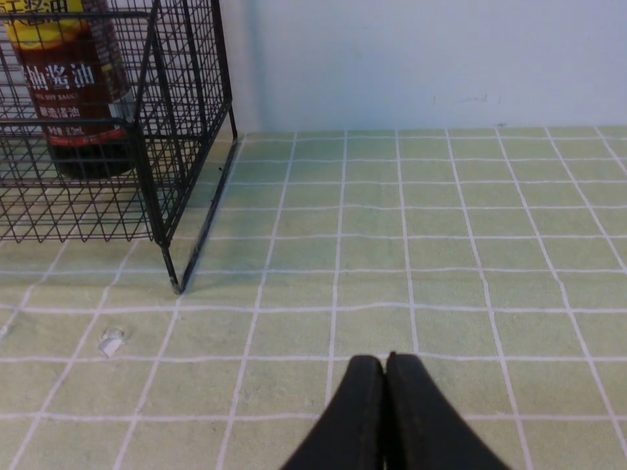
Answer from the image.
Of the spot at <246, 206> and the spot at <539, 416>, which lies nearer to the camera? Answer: spot at <539, 416>
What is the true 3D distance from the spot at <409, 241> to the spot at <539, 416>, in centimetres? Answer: 16.9
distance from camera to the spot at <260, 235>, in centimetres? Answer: 45.0
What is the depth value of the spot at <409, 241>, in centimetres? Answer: 42.8
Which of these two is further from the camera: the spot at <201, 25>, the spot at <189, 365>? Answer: spot at <201, 25>
